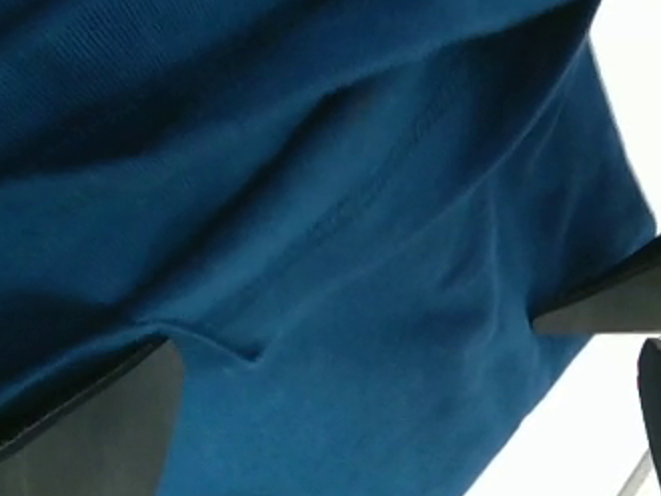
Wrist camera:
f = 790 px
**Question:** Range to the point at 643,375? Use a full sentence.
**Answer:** The point at 643,375 sits 14.3 cm from the camera.

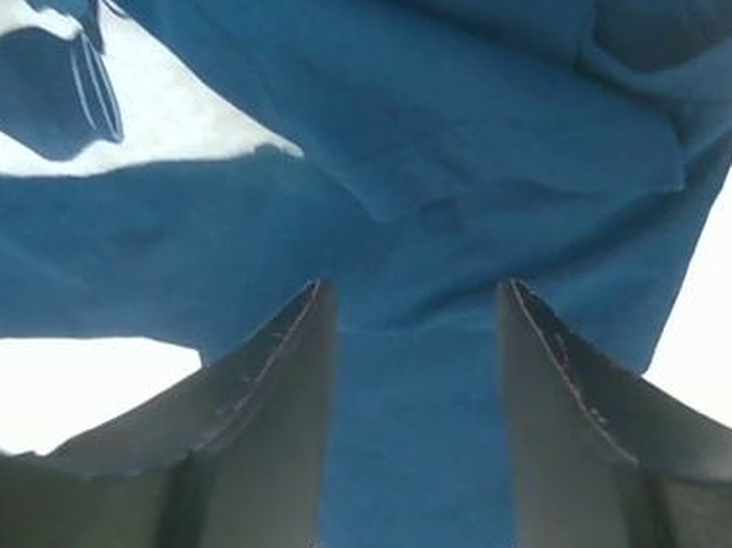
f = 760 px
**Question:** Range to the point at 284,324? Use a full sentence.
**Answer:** The point at 284,324 sits 12.2 cm from the camera.

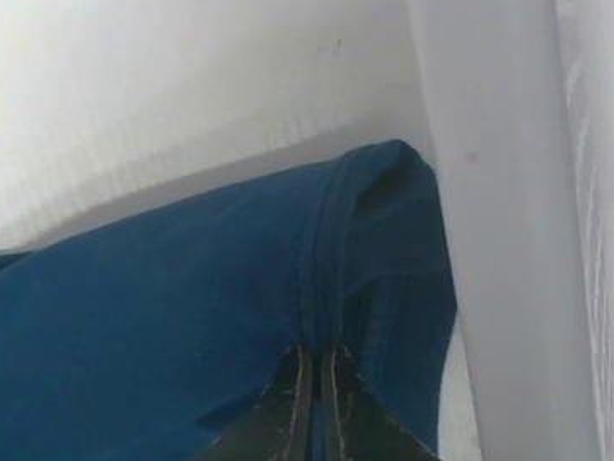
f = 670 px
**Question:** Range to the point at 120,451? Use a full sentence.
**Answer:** The point at 120,451 sits 19.1 cm from the camera.

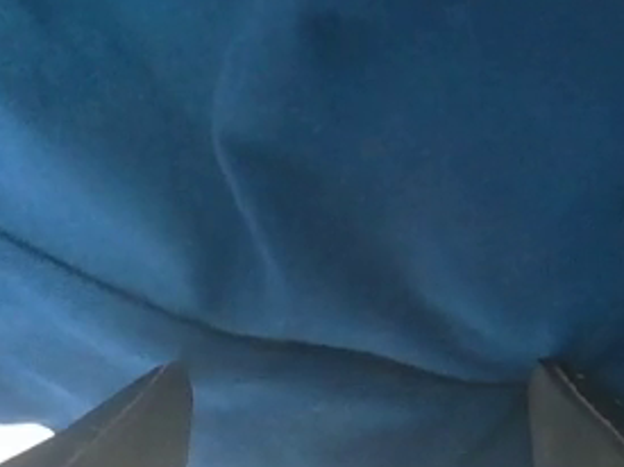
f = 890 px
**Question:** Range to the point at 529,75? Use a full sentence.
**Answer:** The point at 529,75 sits 13.6 cm from the camera.

